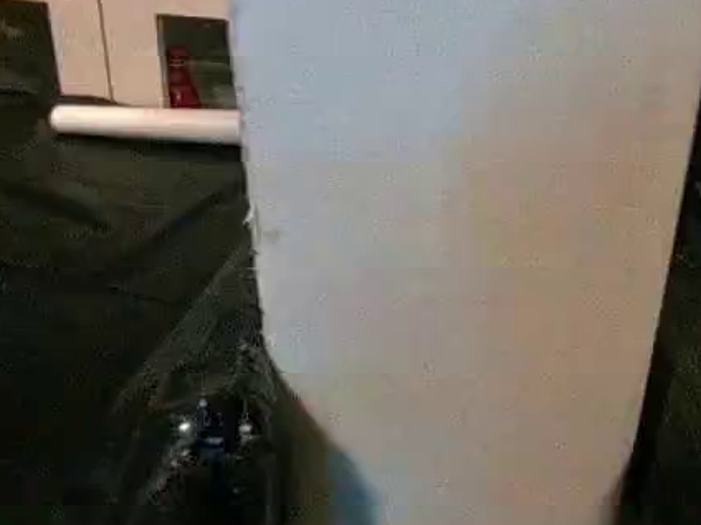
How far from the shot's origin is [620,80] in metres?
0.06

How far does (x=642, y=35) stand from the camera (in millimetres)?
62

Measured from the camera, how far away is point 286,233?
0.07 m

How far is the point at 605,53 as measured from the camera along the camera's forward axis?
0.205ft

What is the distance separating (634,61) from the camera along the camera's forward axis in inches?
2.47
